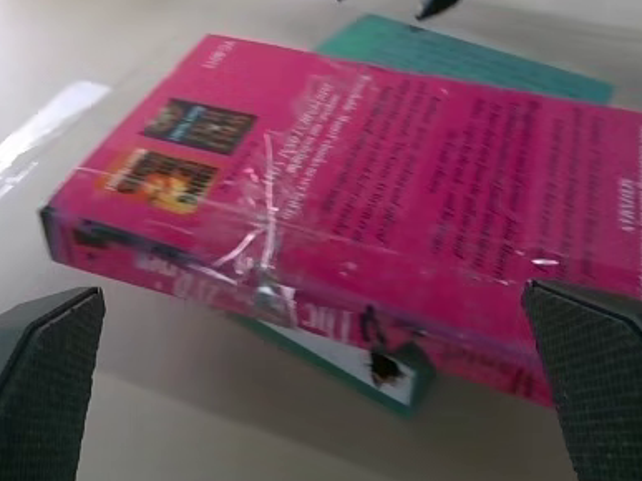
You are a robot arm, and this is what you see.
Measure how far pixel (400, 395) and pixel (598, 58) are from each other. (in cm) About 31.1 centimetres
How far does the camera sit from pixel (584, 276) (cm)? About 22.0 centimetres
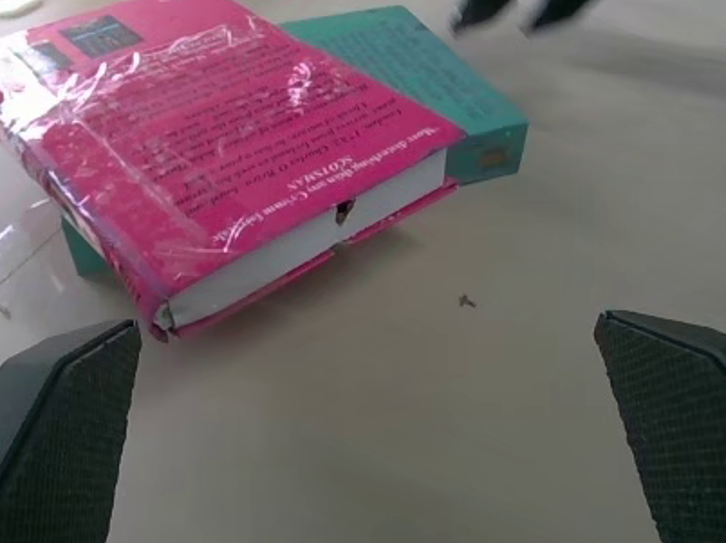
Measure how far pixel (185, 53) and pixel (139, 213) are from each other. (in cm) About 11.7 centimetres
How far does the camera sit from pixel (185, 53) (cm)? About 33.7 centimetres
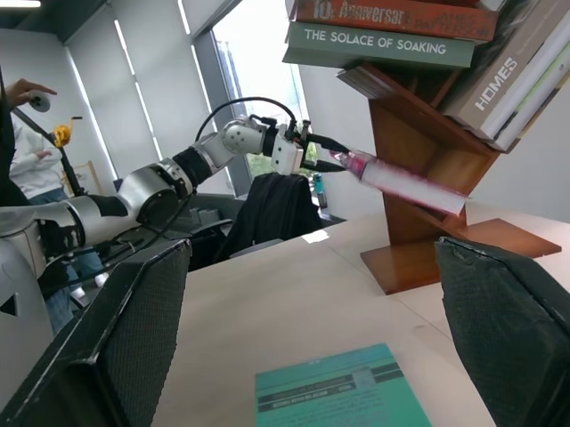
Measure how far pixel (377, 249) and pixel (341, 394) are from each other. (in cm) About 35.5 centimetres
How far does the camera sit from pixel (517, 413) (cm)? About 6.7 centimetres
